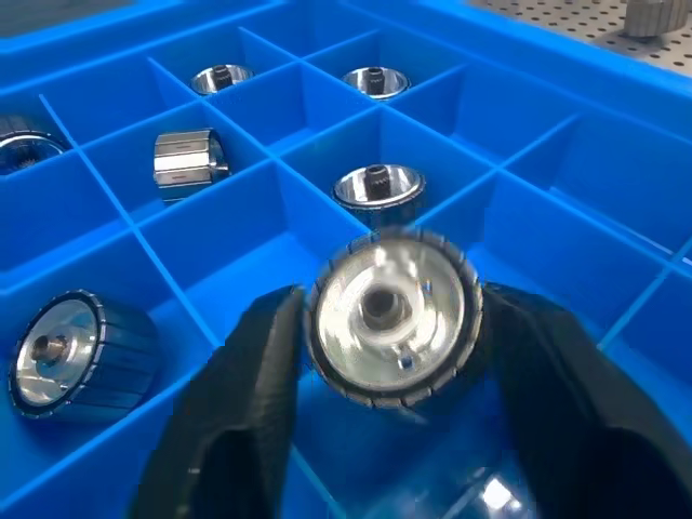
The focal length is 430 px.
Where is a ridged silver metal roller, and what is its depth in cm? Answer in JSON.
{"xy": [84, 364], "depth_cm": 11.4}
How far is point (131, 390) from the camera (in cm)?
12.1
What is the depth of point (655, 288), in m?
0.107
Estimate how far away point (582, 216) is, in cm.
12.5
